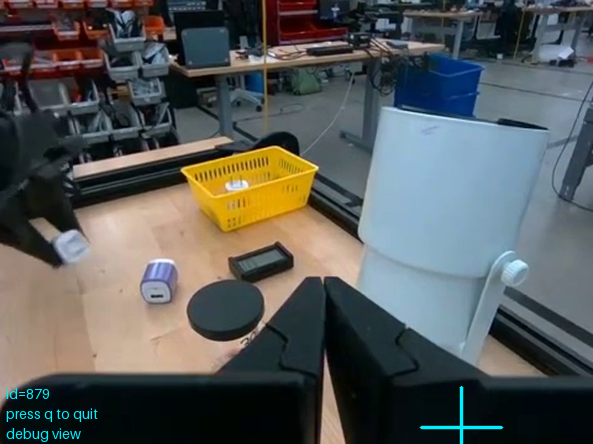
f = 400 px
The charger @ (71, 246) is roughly 0.031 metres across.
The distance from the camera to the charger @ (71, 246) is 0.392 metres.
